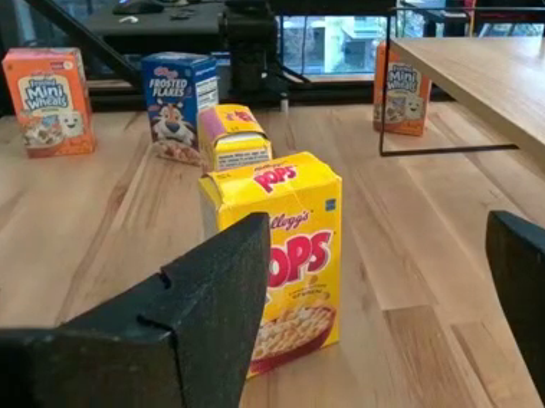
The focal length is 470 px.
In photo terms, if a rope tied to the orange cereal box near (45,71) is pulled leftwards, does the orange cereal box near (45,71) move away from the centre or toward the centre?
=> Away from the centre
Starting at the middle of the photo, does the path to the blue box near (179,75) head towards or away from the right border?
=> Away from
